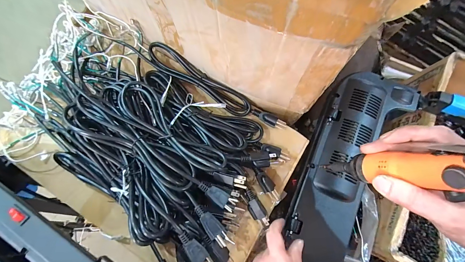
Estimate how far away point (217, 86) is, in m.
0.399
